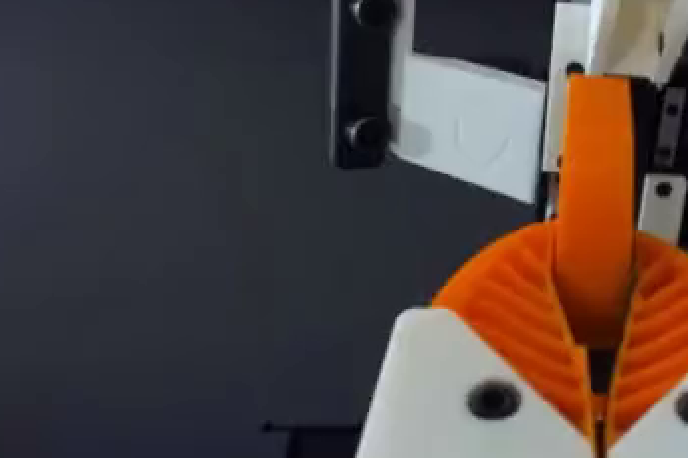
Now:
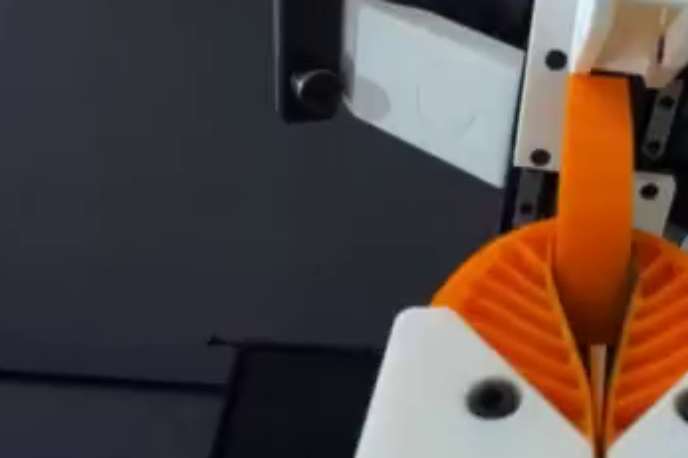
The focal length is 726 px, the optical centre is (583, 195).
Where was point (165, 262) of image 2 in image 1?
[218, 354]
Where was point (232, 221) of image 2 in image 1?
[281, 309]
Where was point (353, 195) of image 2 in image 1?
[395, 275]
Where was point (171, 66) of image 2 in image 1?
[219, 165]
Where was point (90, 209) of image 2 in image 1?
[146, 306]
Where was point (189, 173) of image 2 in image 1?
[238, 265]
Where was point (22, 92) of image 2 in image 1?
[83, 200]
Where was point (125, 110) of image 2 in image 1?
[178, 209]
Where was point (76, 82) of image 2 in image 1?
[132, 187]
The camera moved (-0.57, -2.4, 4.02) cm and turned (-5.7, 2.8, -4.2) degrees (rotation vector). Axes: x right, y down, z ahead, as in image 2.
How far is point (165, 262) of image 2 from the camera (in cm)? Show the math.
Same point in image 1: (218, 354)
Lens distortion: small
Corrected for the turn = (218, 354) rotated by (5.7, -2.8, 4.2) degrees = (170, 254)
Disparity in y = 254 - 262 = -8 px, too small to triangulate
Depth by eye ~ 232.7 cm
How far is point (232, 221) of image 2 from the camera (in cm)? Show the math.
Same point in image 1: (281, 309)
Lens distortion: small
Corrected for the turn = (281, 309) rotated by (5.7, -2.8, 4.2) degrees = (236, 214)
Disparity in y = 214 - 221 = -7 px, too small to triangulate
Depth by eye ~ 240.6 cm
